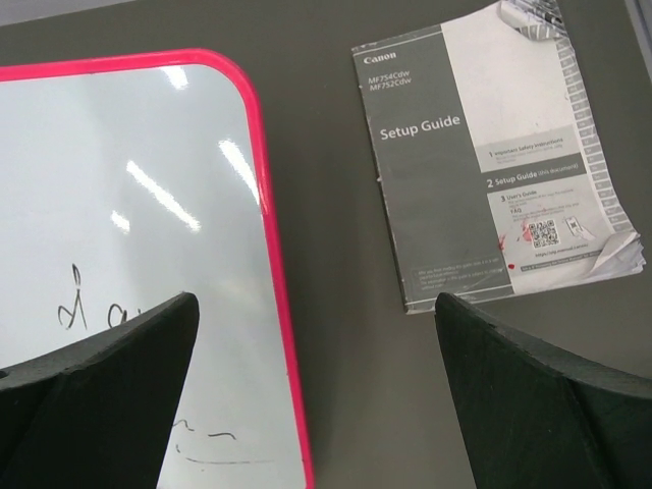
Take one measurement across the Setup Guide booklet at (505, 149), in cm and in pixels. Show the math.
True size ≈ 18.5 cm
Opposite edges: (379, 176), (596, 131)
Size in pixels = √((596 - 379)² + (176 - 131)²) = 222 px
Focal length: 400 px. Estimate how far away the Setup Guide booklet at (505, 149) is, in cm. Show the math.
Distance from the camera = focal length · true size / size in pixels = 400 · 18.5 / 222 = 33.3 cm
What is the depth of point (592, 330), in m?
0.312
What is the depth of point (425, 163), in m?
0.351
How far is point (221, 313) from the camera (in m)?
0.217
